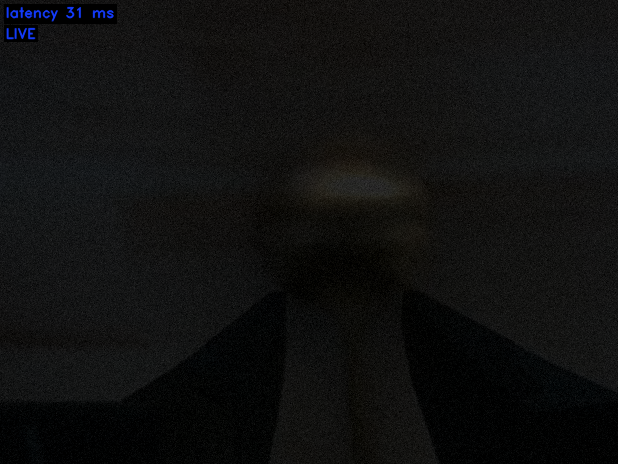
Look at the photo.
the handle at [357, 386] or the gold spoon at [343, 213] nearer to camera The gold spoon, it seems.
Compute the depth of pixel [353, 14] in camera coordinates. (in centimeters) I'd say 9.7 centimeters.
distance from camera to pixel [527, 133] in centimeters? Roughly 10.4 centimeters from the viewpoint.
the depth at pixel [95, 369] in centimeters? Somewhere near 12.8 centimeters.
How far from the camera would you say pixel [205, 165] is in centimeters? That's 10.8 centimeters.
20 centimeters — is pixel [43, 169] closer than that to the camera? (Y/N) Y
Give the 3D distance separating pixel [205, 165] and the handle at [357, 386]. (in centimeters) My estimate is 7.2 centimeters.
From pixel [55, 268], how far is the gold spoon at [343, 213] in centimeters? Looks like 8.1 centimeters.
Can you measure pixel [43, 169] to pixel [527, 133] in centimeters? My estimate is 12.0 centimeters.
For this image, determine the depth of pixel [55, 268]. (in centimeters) Close to 11.8 centimeters.
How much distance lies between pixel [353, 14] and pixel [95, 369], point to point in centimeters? About 11.9 centimeters apart.
